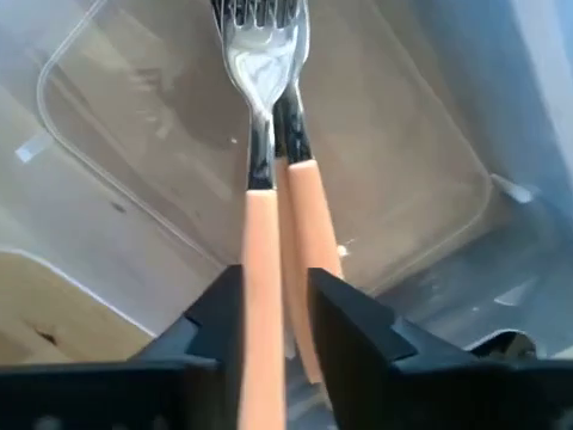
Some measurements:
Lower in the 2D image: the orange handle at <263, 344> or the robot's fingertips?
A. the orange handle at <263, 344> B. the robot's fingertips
A.
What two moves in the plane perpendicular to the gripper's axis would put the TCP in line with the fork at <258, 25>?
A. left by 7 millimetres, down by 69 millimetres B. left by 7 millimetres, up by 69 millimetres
B.
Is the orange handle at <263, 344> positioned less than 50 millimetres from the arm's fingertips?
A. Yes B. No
A.
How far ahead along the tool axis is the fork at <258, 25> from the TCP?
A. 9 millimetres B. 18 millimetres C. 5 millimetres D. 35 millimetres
D.
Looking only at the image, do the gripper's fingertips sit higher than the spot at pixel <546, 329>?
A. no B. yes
B.
